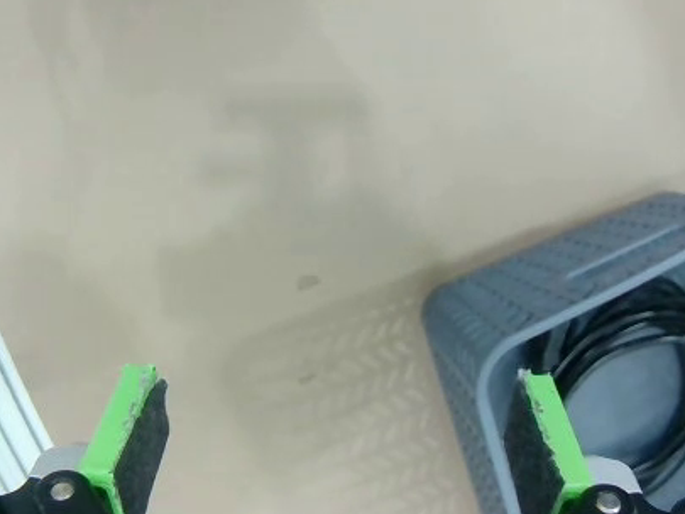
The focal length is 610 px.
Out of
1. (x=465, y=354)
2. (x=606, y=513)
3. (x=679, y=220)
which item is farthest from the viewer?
(x=679, y=220)

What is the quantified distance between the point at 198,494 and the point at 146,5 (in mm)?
298

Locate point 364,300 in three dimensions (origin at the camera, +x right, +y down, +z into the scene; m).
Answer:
(0.013, 0.025, 0.358)

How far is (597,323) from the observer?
351mm

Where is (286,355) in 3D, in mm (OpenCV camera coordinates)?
(-32, 58, 357)

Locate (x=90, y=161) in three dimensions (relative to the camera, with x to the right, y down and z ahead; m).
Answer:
(-0.141, -0.052, 0.323)

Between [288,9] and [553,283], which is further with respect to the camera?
[288,9]

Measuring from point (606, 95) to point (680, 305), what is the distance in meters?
0.14

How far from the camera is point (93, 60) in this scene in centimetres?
31.3

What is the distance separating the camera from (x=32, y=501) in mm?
86

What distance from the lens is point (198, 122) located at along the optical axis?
0.33m

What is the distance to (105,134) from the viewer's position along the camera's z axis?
0.32 m

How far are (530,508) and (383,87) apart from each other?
0.884ft

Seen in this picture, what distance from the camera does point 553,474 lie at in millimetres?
102

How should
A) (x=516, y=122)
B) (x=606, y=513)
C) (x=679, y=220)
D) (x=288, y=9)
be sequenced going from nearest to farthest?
(x=606, y=513), (x=679, y=220), (x=288, y=9), (x=516, y=122)

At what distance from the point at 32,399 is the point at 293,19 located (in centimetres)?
27.7

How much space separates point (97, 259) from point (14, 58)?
128mm

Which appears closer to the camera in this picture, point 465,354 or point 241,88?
point 465,354

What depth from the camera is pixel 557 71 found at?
35.0 centimetres

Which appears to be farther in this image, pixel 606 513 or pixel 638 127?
pixel 638 127

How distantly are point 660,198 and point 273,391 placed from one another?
0.27 meters

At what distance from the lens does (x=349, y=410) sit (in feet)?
1.21

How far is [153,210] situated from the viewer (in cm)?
33.2
